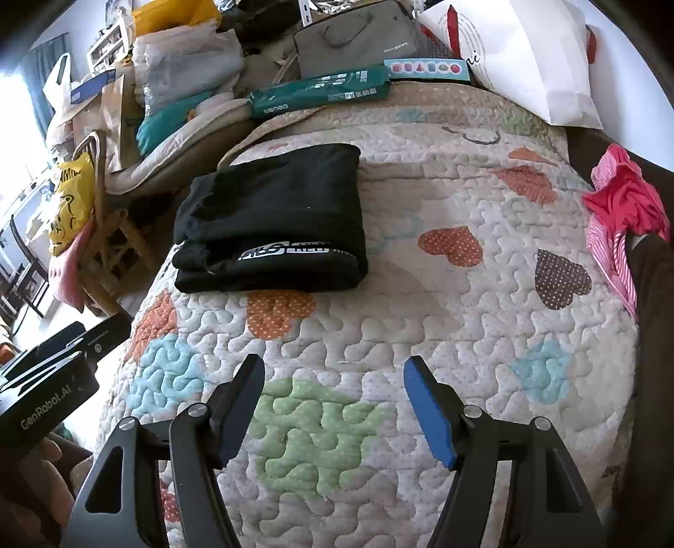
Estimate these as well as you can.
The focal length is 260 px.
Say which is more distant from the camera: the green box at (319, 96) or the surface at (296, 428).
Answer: green box at (319, 96)
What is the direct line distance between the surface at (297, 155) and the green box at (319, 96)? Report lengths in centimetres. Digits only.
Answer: 30.1
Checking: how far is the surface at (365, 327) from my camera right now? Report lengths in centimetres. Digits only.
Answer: 19.0
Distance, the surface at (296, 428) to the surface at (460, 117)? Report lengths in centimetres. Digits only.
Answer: 60.1
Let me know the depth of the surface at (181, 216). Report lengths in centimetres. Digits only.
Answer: 23.3
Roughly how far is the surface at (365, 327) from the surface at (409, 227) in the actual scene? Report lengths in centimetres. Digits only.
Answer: 12.3
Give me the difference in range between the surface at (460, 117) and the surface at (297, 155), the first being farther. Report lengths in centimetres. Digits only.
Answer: 13.4
